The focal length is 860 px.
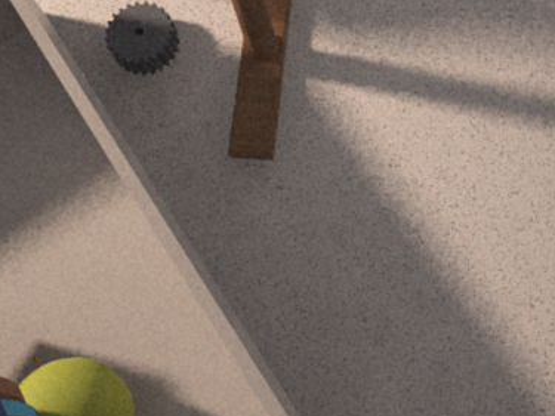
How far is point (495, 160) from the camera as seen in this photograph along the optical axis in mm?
567

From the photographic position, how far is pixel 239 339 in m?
0.43

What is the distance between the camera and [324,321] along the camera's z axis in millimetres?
548

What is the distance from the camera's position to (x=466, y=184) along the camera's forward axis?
0.56 m

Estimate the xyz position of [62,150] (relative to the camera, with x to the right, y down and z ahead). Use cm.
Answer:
(-14.7, -4.0, 60.5)

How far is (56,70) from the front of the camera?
49.0 centimetres

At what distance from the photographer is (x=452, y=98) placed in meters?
0.58

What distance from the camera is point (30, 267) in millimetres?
581

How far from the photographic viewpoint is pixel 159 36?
60.5 cm

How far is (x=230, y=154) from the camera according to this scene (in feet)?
1.91
